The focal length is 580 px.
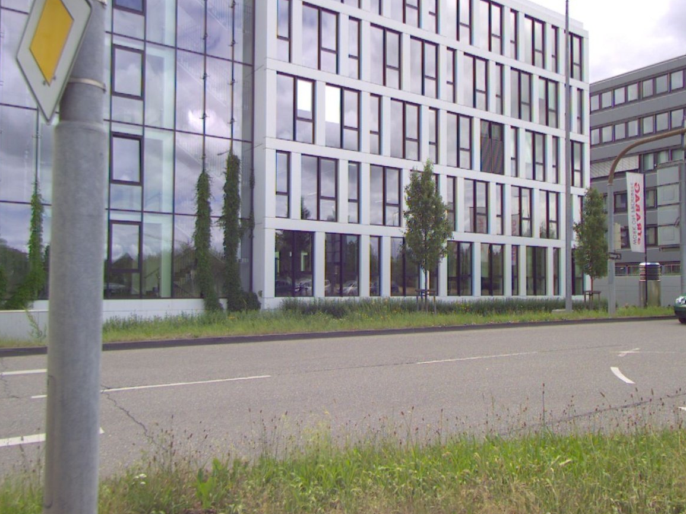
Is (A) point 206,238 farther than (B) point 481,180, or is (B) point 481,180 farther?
(B) point 481,180

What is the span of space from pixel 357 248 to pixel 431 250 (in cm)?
622

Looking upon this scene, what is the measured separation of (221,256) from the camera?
26.7 metres

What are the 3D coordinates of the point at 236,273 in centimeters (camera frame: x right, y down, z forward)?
(-482, 72, 2630)

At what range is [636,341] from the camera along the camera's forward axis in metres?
12.7

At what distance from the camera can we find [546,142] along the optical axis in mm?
38288

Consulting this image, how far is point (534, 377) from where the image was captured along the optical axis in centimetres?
830

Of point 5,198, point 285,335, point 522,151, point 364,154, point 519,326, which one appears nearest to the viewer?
point 285,335

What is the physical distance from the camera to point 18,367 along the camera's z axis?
823cm

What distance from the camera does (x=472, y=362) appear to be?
31.3ft

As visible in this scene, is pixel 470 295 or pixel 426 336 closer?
pixel 426 336

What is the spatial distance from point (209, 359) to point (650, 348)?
858cm

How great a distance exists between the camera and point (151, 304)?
80.3 ft

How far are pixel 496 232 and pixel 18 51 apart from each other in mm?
34780

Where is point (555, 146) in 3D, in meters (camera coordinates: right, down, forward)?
(13.93, -6.97, 38.94)

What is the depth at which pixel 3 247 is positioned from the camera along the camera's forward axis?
21.4m

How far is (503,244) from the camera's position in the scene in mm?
35563

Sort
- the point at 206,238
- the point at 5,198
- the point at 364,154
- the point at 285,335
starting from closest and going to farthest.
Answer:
the point at 285,335 < the point at 5,198 < the point at 206,238 < the point at 364,154

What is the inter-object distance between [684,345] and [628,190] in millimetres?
21734

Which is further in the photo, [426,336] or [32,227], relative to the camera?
[32,227]

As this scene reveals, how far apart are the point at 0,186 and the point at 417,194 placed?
684 inches

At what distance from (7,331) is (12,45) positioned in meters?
11.0

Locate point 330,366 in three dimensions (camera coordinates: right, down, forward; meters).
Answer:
(-0.19, 1.59, 8.83)
